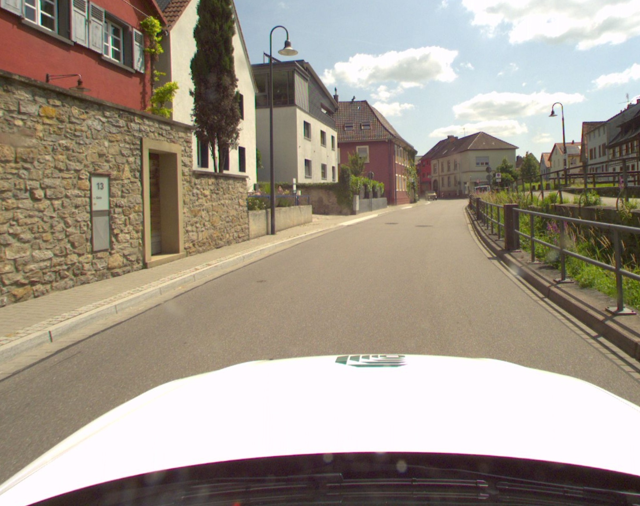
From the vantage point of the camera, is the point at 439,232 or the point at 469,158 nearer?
the point at 439,232

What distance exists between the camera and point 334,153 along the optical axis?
4027 centimetres

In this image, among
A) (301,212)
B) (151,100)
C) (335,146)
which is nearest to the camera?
(151,100)

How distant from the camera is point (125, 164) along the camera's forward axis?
25.4ft

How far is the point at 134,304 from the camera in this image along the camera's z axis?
642 cm

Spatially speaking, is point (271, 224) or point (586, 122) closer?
point (271, 224)

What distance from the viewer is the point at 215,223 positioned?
11.1 metres

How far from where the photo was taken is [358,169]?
3939 cm

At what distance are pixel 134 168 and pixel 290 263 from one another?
3.51m

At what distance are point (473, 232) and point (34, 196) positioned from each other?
13.3 meters

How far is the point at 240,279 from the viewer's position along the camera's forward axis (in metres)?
7.81

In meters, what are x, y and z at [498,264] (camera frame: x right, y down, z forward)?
(3.77, 0.24, 8.73)

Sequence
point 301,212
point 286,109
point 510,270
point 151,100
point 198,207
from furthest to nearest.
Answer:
point 286,109, point 301,212, point 151,100, point 198,207, point 510,270

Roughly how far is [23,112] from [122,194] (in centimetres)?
214

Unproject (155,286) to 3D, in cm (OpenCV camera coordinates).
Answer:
(-247, 46, 695)

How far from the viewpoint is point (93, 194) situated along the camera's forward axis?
717cm

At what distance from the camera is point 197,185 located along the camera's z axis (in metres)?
10.2

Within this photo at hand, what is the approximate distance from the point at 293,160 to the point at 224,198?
18909mm

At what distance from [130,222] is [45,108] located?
92.8 inches

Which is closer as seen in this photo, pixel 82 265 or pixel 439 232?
pixel 82 265

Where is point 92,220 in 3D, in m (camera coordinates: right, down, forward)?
(-3.54, -0.54, 7.15)

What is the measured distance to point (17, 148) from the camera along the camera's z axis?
5.90 meters

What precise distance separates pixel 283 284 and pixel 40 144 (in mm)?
3974
